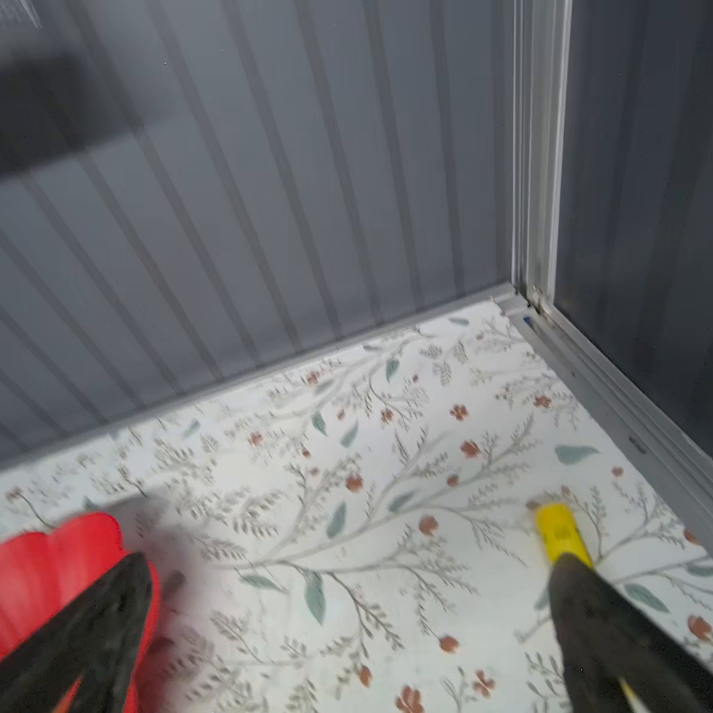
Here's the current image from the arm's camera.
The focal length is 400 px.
Input: Distance from the jaw tips to the red scalloped fruit bowl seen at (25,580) along the approach axis? No need to be exact.
Output: Estimated 0.16 m.
Input: How much do I need to move up or down, in my own frame, to center the gripper on the red scalloped fruit bowl? No need to be exact.
Output: Jog 0.23 m down.
Input: How far to the left or right of where the gripper is pointing is the red scalloped fruit bowl? No need to be exact.
Output: From here, 0.28 m left.
